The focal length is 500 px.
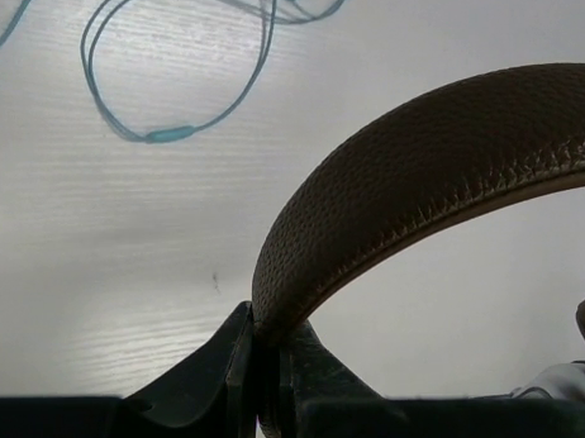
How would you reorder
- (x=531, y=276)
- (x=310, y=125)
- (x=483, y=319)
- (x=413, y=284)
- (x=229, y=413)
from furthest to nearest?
(x=531, y=276), (x=483, y=319), (x=413, y=284), (x=310, y=125), (x=229, y=413)

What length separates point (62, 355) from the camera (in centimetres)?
26.0

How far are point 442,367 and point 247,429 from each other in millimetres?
375

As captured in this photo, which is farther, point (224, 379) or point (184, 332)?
point (184, 332)

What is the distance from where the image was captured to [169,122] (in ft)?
0.91

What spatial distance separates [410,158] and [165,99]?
20.8 cm

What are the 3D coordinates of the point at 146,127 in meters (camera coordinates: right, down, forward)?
(-0.079, -0.049, 0.271)

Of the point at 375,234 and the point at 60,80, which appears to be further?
the point at 60,80

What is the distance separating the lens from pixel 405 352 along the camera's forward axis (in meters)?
0.40

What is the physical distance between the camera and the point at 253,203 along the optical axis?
0.31m

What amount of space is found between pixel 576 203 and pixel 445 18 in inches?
10.30

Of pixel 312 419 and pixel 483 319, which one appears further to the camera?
pixel 483 319

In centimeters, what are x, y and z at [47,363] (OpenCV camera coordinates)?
(-13.0, 7.7, 25.6)

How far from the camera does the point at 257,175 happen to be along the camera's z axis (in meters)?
0.31

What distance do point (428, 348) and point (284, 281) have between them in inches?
13.77

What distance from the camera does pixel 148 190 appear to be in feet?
0.90

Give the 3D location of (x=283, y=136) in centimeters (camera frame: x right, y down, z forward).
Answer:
(-0.6, -5.2, 31.7)

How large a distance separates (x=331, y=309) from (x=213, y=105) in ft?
0.53

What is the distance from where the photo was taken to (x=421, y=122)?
10.1 centimetres

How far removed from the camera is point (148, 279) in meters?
0.28

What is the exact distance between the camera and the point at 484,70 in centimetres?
41.0

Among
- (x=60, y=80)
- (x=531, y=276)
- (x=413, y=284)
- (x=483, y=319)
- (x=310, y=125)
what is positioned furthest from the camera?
(x=531, y=276)

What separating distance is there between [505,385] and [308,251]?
1.551 feet
